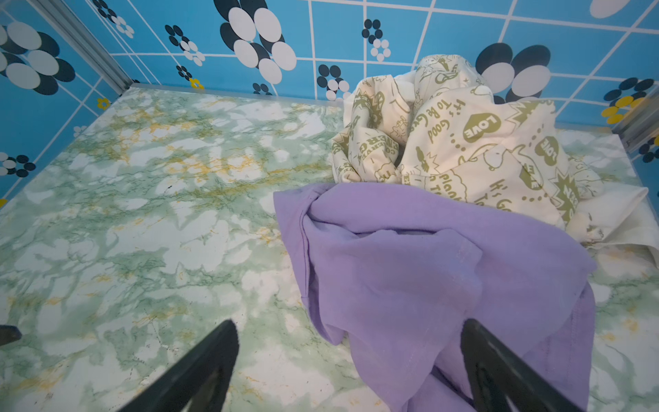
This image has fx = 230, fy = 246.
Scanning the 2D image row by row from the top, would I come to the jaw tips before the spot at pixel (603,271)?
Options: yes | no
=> no
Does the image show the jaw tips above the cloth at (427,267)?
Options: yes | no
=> no
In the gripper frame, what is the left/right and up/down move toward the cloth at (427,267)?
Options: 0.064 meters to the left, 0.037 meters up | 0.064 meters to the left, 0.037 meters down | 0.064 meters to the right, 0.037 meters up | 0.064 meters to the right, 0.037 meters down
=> 0.064 meters to the right, 0.037 meters down
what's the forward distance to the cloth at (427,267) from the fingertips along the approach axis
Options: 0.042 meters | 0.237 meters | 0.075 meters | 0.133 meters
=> 0.075 meters
